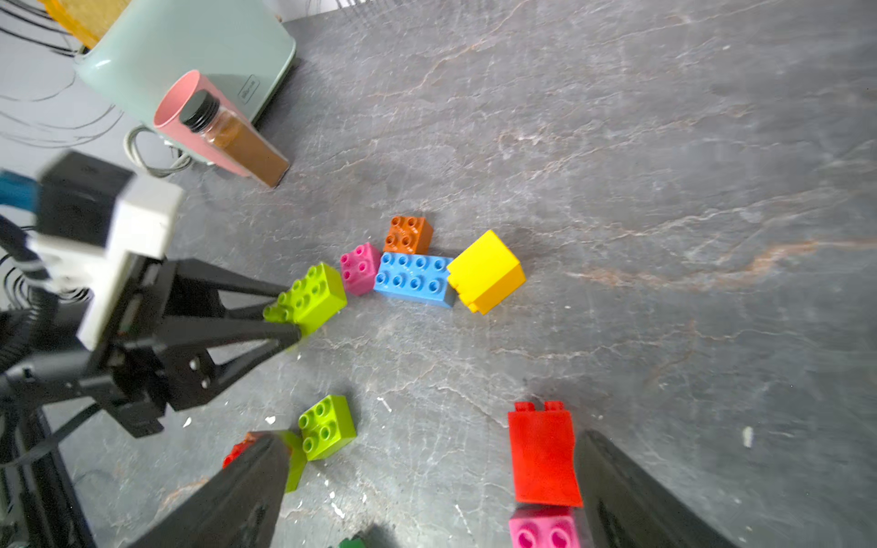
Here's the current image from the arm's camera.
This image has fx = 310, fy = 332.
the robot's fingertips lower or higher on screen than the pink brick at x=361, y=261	Lower
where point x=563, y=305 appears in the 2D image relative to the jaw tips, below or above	Above
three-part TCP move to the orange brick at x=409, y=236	Left 0.018 metres; up 0.002 metres; forward 0.170 metres
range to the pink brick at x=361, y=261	0.265 metres
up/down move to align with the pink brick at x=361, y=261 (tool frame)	Down 0.022 metres
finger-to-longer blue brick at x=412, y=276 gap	0.150 metres
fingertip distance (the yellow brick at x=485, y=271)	0.123 metres
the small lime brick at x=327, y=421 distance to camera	0.224 metres
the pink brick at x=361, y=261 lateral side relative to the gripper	Left
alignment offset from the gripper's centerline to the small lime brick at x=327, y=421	Left 0.076 metres; down 0.103 metres
